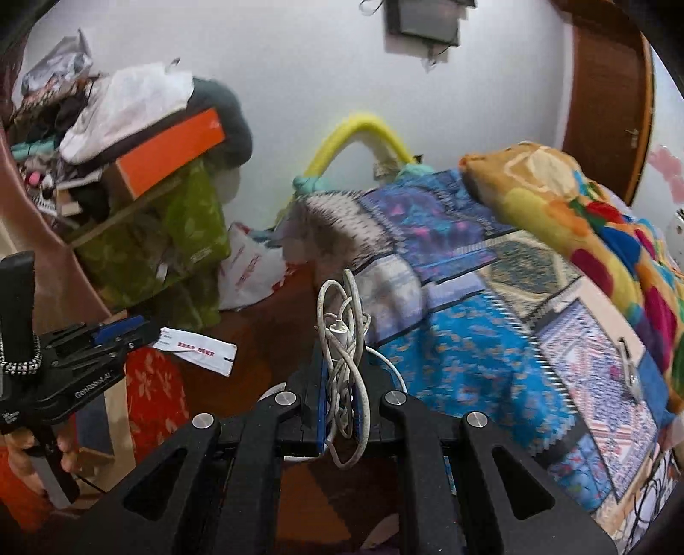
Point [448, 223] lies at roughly 43 cm from the camera.
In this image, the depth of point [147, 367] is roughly 55 cm.
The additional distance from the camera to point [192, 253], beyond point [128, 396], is 22 cm.
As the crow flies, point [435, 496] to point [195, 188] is 66 cm.
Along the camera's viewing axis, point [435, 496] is 4 cm out.
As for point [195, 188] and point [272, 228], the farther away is point [272, 228].
